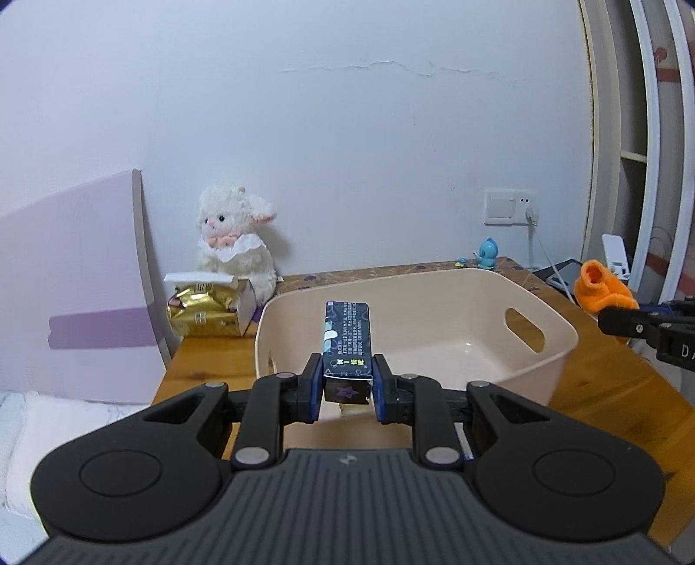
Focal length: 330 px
Can you tell how far the beige basket at x=560, y=343 is from the camera?
A: 276 mm B: 675 mm C: 176 mm D: 431 mm
A
Find the depth of the dark printed box at x=348, y=348.
A: 145 mm B: 64 mm C: 97 mm
A
depth from camera for the gold foil bag at x=200, y=313
A: 1680 mm B: 487 mm C: 262 mm D: 904 mm
B
